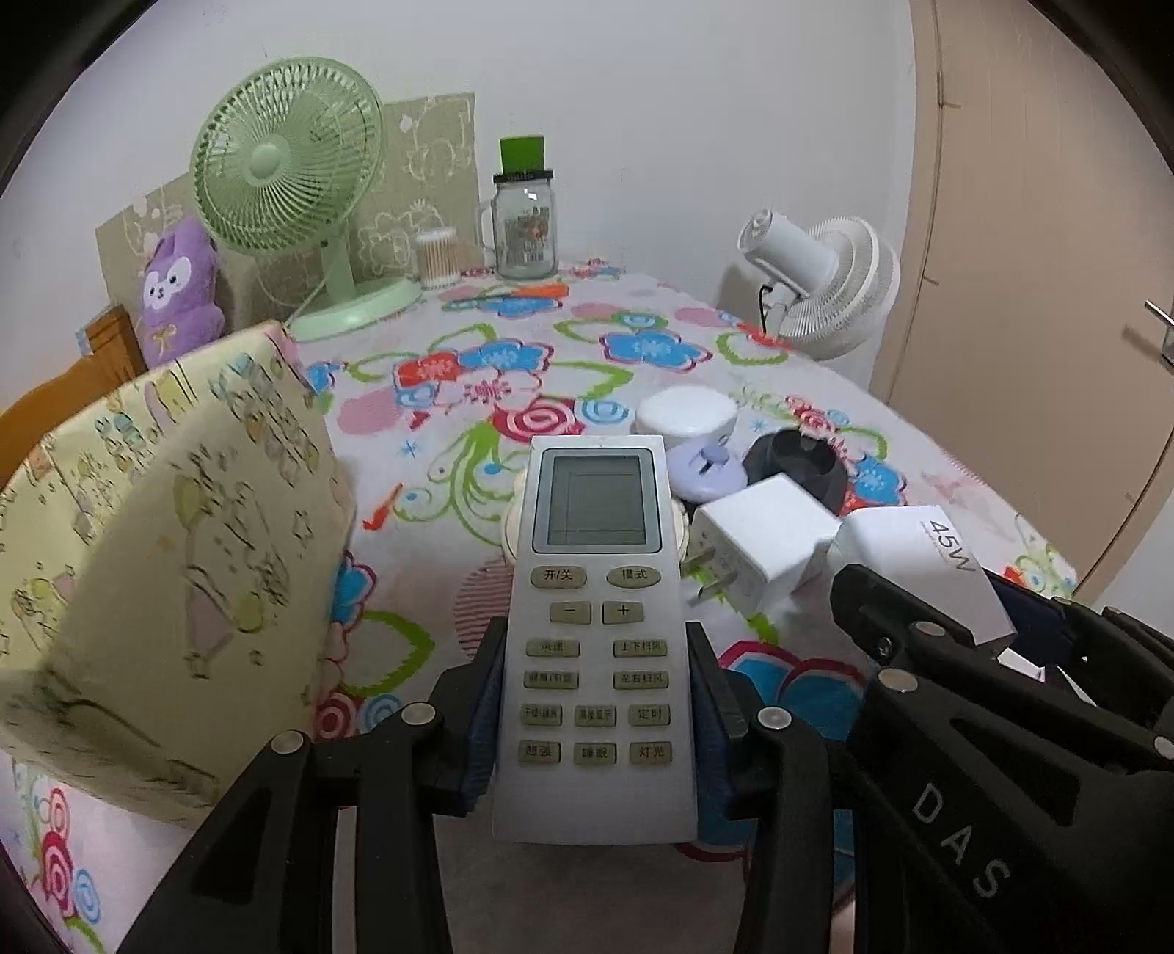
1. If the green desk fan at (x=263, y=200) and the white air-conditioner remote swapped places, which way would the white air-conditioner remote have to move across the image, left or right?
Left
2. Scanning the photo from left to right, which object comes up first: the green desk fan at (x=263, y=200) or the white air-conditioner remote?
The green desk fan
